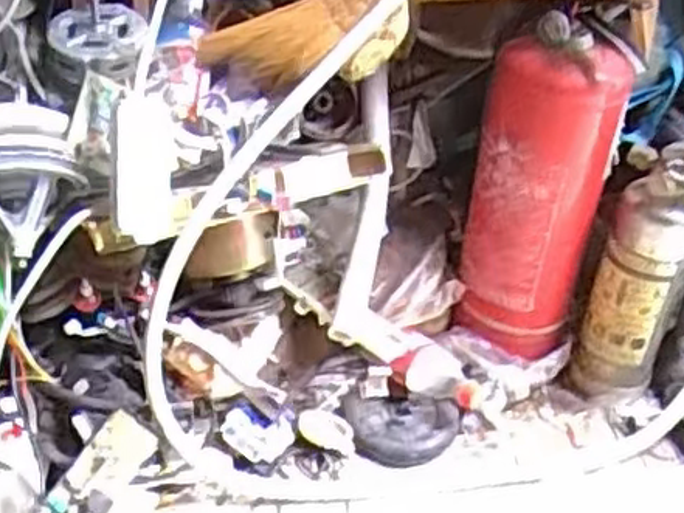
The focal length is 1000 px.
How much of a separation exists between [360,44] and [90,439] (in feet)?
1.685

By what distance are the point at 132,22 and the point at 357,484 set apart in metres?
0.576

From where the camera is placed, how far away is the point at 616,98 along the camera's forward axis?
1120 mm

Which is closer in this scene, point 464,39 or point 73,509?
point 73,509

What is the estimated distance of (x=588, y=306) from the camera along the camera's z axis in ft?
4.143

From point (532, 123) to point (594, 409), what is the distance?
1.246 ft

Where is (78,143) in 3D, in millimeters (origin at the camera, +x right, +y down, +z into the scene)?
(-274, -117, 1012)

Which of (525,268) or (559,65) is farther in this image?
(525,268)

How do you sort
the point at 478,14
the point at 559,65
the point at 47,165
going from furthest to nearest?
the point at 478,14 → the point at 559,65 → the point at 47,165

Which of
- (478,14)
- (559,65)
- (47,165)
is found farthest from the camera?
(478,14)

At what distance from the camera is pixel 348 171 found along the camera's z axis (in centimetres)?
115.6

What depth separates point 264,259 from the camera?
1.146 metres

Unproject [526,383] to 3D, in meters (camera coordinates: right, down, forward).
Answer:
(0.221, 0.153, 1.283)

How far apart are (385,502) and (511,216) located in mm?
355

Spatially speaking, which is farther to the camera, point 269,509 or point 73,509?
point 269,509

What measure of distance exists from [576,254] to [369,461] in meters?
0.341

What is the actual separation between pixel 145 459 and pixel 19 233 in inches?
10.67

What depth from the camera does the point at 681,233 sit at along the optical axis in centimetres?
118.3

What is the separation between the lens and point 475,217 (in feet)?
4.023

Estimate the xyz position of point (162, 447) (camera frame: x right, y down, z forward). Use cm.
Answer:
(-19.6, 20.7, 108.8)

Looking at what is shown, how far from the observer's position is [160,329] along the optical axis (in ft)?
3.588

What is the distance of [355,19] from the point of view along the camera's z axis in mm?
1134

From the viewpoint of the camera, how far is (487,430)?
49.05 inches
